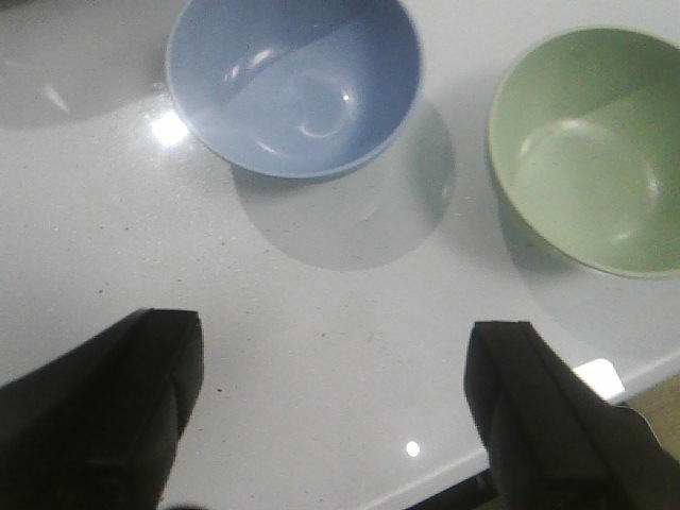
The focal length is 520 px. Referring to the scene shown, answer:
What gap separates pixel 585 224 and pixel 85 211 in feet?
0.964

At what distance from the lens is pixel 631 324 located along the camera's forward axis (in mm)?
293

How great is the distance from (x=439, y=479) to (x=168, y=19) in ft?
1.063

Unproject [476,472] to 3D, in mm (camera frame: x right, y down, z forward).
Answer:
(70, 125, 272)

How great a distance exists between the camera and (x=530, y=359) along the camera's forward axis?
0.094 m

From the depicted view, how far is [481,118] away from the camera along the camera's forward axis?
12.86 inches

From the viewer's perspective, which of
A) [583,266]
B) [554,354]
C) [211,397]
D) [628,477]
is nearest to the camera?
[628,477]

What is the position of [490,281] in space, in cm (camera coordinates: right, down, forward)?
(8.6, 2.8, 29.9)

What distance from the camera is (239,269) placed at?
11.82 inches

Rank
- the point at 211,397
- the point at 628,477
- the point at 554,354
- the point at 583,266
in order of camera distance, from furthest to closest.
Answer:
1. the point at 211,397
2. the point at 583,266
3. the point at 554,354
4. the point at 628,477

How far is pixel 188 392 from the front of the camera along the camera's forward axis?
0.103 metres

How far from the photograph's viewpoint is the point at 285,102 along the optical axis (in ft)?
1.083

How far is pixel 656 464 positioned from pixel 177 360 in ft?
0.249

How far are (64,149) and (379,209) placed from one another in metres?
0.196

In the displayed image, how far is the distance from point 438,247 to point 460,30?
0.489 ft

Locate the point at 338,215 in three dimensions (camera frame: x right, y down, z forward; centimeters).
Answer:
(-0.1, -1.0, 31.0)

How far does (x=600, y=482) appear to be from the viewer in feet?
0.229

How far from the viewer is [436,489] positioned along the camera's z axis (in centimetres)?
27.0

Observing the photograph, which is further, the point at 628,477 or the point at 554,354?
the point at 554,354

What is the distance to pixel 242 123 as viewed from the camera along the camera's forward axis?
326mm

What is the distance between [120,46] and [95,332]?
0.601 feet

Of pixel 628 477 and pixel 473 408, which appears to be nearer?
pixel 628 477

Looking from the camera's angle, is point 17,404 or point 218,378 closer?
point 17,404
